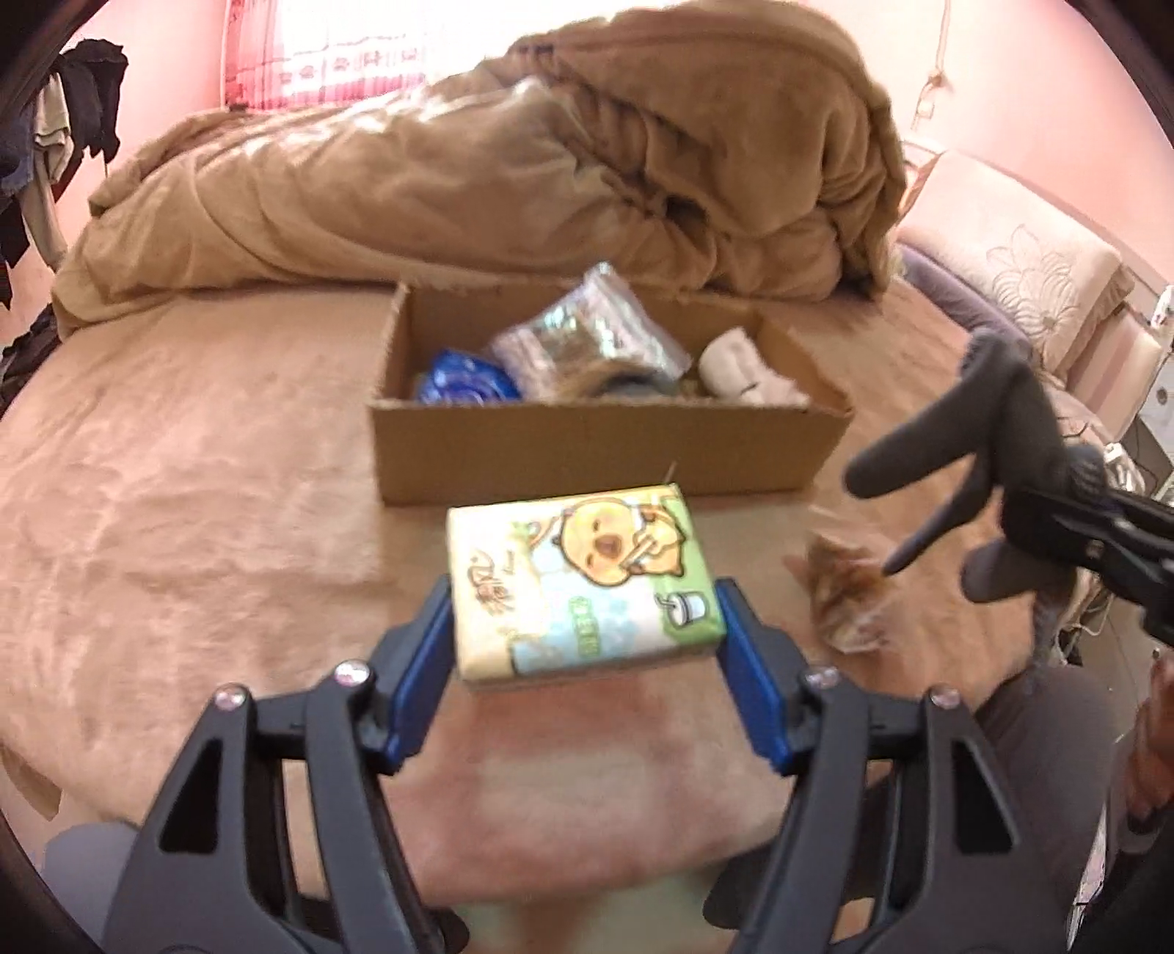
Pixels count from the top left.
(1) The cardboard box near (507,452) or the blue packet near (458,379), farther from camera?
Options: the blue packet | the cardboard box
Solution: the blue packet
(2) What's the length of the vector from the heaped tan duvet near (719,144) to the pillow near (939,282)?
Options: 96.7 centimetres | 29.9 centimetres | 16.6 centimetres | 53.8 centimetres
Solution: 96.7 centimetres
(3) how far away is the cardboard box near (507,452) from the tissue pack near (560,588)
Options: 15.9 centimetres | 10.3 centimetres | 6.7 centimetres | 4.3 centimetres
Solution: 10.3 centimetres
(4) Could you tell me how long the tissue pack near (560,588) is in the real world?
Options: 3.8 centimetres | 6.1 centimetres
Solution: 6.1 centimetres
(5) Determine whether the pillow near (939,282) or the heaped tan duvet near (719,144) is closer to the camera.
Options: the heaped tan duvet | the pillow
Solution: the heaped tan duvet
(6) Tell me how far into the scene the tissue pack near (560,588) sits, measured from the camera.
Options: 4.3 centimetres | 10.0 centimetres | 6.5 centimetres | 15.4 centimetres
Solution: 10.0 centimetres
